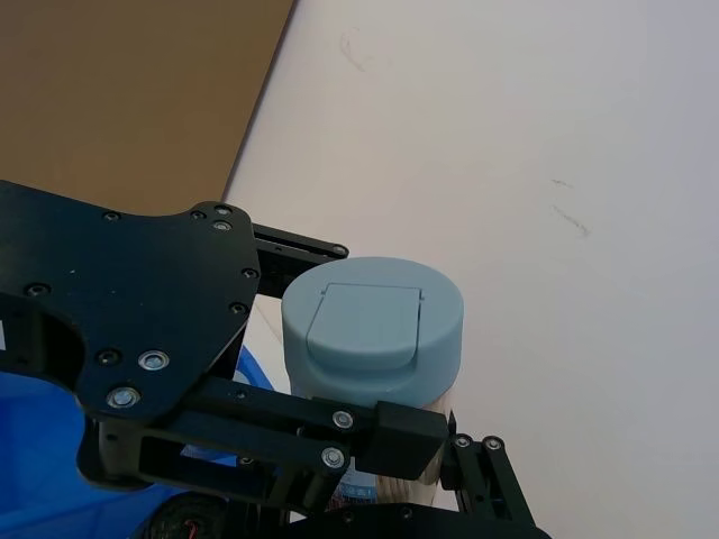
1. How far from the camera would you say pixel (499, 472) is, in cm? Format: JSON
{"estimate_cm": 12.8}
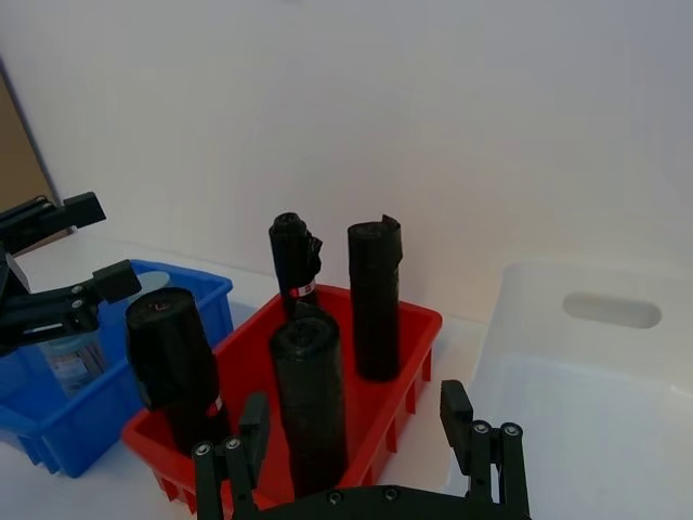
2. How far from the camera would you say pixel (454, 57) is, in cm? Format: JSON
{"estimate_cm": 39.5}
